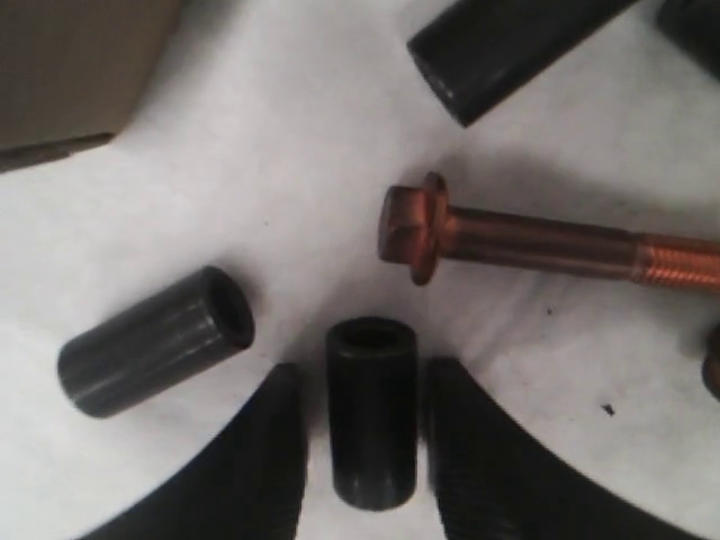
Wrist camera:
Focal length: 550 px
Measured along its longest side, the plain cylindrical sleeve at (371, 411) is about 3.7 cm.
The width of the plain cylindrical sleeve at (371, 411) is 1.7 cm.
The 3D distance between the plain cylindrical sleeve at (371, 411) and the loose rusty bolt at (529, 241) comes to 4.3 cm.
